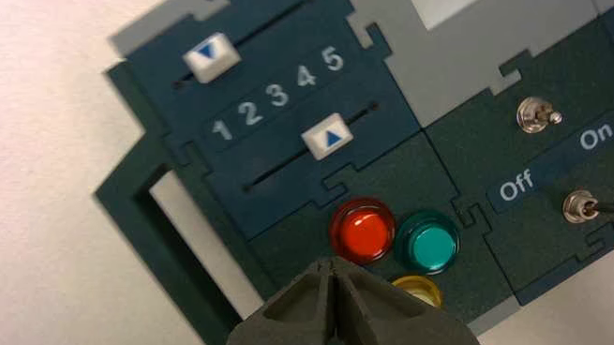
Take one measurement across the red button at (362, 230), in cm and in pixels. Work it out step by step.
Actual size ~ 3.1 cm
Endpoints: (330, 223), (394, 238)
Apparent size = sqrt((394 - 330)**2 + (238 - 223)**2) = 66 px
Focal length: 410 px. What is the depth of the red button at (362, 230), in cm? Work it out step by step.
Distance = focal length * actual size / apparent size = 410 * 3.1 / 66 = 19.3 cm
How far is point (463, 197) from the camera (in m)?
0.199
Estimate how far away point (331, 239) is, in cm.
19.5
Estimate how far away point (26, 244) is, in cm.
27.4
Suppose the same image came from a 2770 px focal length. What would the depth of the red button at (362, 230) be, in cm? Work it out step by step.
Distance = focal length * actual size / apparent size = 2770 * 3.1 / 66 = 130.1 cm
